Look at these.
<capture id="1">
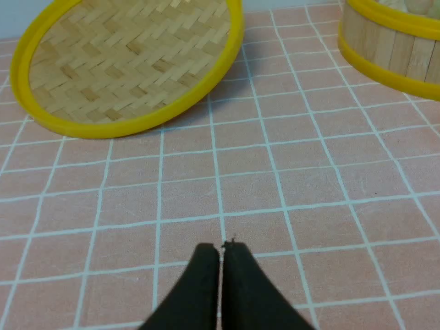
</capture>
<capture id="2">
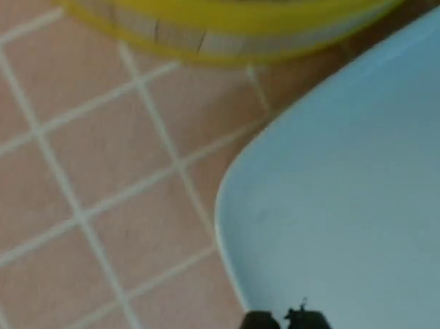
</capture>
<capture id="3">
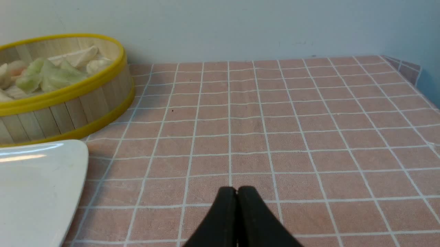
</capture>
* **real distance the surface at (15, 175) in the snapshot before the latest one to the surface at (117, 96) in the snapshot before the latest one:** 0.055m
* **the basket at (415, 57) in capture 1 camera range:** 0.383m
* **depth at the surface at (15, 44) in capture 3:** 0.540m
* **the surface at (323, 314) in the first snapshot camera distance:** 0.244m
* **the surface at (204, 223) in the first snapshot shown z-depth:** 0.302m
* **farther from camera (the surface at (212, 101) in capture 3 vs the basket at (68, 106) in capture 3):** the surface at (212, 101) in capture 3
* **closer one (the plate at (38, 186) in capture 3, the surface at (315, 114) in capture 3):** the plate at (38, 186) in capture 3
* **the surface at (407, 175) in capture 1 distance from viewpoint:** 0.325m
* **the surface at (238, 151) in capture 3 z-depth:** 0.382m
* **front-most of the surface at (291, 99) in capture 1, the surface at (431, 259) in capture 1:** the surface at (431, 259) in capture 1
